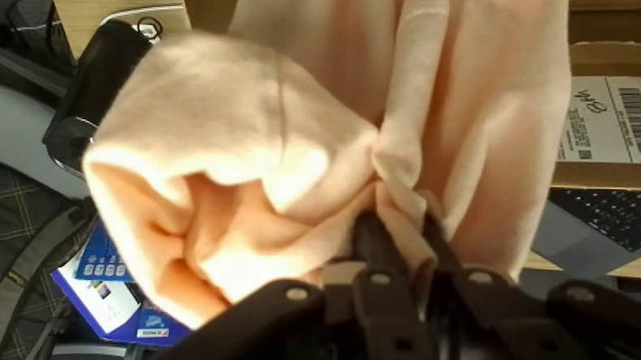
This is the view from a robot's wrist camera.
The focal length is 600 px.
> I wonder if the surface at 266,79 is further away from the camera than the surface at 183,349. Reply YES or NO.
YES
> Identify whichever of the surface at 102,88 and the surface at 292,319 lies farther from the camera. Tell me briefly.
The more distant is the surface at 102,88.
> Okay, the surface at 43,49 versus the surface at 165,10: which one's closer to the camera? Tell me briefly.
Should be the surface at 165,10.
> Could you estimate how far the surface at 543,92 is from the camera? Tell me briefly.
It's about 0.173 metres away.
> How far apart, point to point, are the surface at 165,10 and the surface at 183,349? Tell me briefly.
approx 0.663 metres
